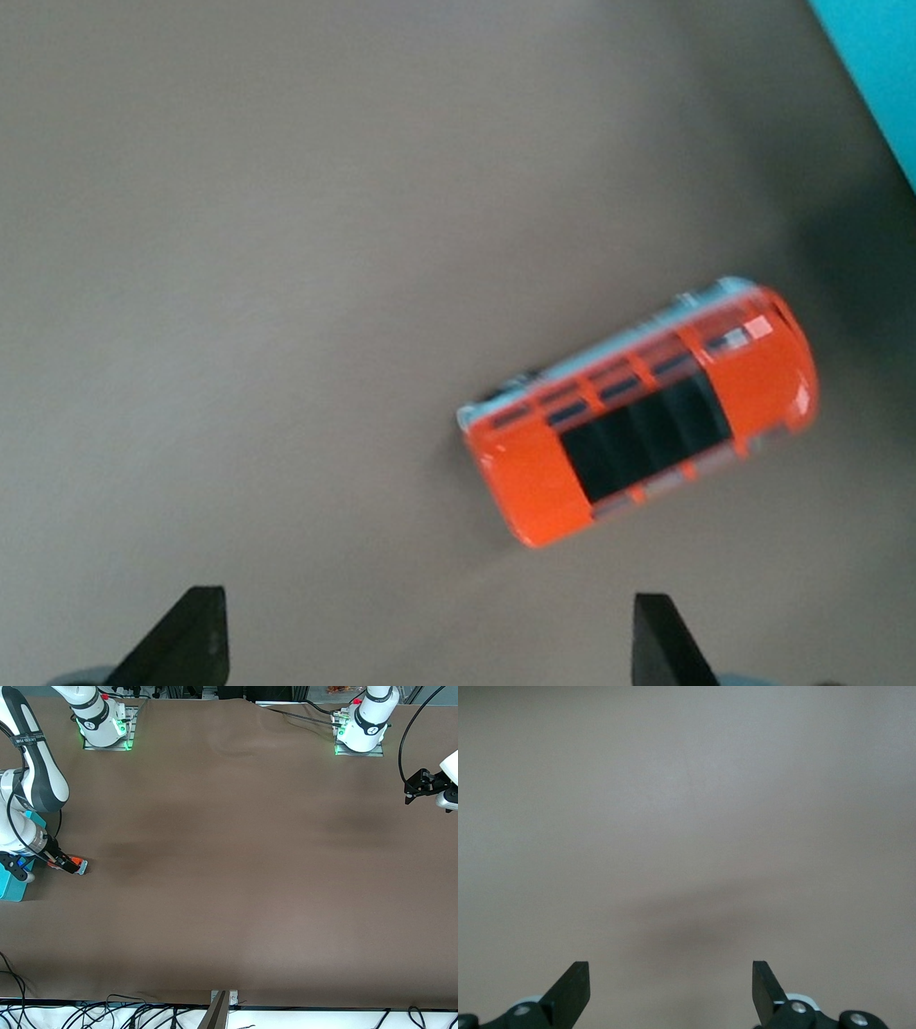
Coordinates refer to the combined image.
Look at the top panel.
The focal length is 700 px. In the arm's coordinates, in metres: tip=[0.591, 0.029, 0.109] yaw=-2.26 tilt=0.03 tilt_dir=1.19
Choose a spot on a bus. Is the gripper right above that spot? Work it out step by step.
Bus: pixel (643, 415)
Spot straight below the gripper: (459, 467)
Error right in the image ≈ 0.061 m
Error up in the image ≈ 0.033 m
Image right, in the arm's axes = (cos(yaw), sin(yaw)) = (cos(-2.26), sin(-2.26)) = (-0.636, -0.772)
Image up, in the arm's axes = (-sin(yaw), cos(yaw)) = (0.772, -0.636)
Move = error right * image right + error up * image up = 0.061 * (-0.636, -0.772) + 0.033 * (0.772, -0.636) = (-0.013, -0.068) m
Goal = tip + move = (0.591, 0.029) + (-0.013, -0.068) = (0.578, -0.039) m
Length of the move = sqrt((-0.013)^2 + (-0.068)^2) = 0.069 m
Lined up (within 0.02 m)? 0.069 >= 0.02, so no
